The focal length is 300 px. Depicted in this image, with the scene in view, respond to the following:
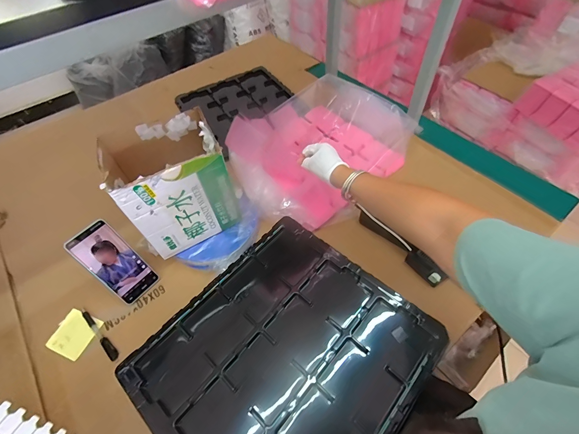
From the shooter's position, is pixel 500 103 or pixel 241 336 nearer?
pixel 241 336

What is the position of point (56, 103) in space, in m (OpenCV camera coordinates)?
(-1.698, -0.825, 2.198)

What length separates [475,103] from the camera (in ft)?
4.78

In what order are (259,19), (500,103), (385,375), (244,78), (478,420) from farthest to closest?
(259,19) > (500,103) > (244,78) > (385,375) > (478,420)

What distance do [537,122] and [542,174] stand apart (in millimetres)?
285

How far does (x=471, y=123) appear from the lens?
5.051 feet

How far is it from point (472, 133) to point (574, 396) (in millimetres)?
1660

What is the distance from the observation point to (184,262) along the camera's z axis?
625 mm

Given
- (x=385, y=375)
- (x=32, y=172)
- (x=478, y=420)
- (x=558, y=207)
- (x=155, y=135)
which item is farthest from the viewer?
(x=32, y=172)

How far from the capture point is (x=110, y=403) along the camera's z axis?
1.568 feet

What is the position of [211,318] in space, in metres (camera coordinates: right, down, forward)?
(-0.125, 0.162, 0.482)

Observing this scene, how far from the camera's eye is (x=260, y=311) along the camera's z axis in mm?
485

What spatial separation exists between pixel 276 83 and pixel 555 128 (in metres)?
1.18

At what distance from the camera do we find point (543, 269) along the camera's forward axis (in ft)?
0.87

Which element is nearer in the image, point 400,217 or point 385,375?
point 385,375

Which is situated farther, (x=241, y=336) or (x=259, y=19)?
(x=259, y=19)

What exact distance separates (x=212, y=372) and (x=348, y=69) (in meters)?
1.71

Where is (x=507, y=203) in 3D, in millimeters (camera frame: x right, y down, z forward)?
(502, -31, 694)

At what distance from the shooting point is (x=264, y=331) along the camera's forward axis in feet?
1.51

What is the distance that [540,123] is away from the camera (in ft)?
4.24

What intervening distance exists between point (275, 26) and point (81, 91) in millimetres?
1442

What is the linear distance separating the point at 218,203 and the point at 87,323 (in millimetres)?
336

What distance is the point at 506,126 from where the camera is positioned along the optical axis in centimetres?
141.6
